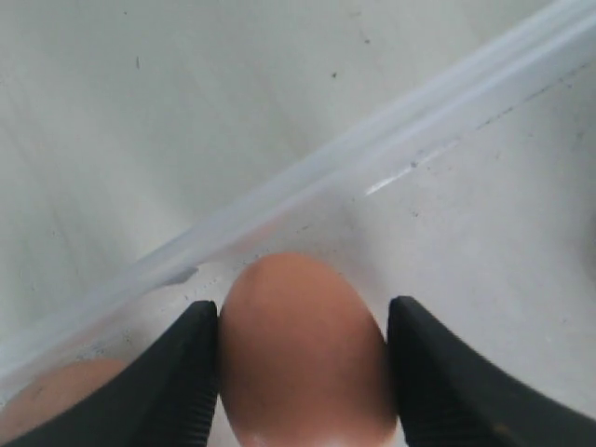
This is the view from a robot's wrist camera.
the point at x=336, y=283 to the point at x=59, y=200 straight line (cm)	11.0
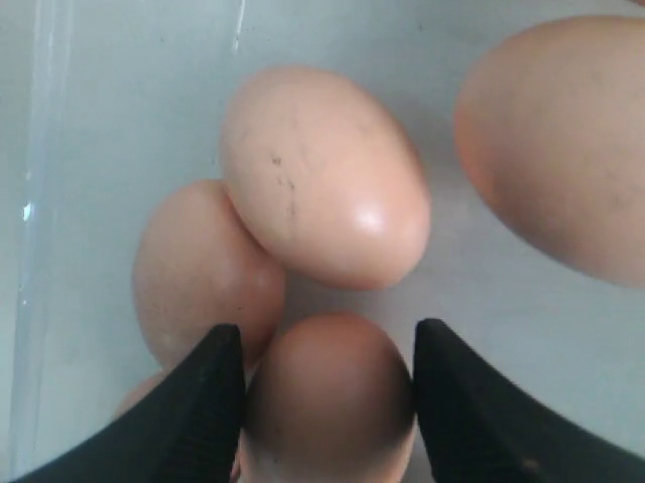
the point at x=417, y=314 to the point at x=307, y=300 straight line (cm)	3.5
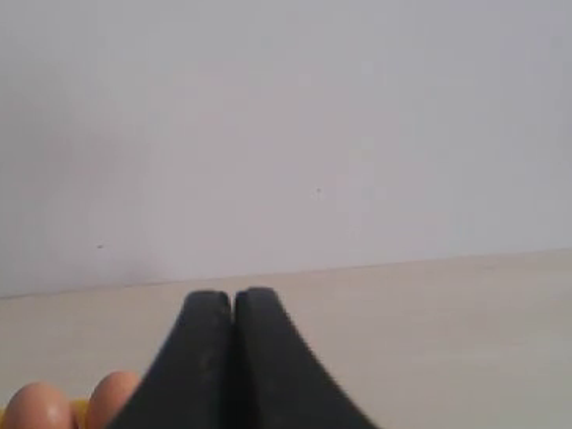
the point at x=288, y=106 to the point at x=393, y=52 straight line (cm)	10.2
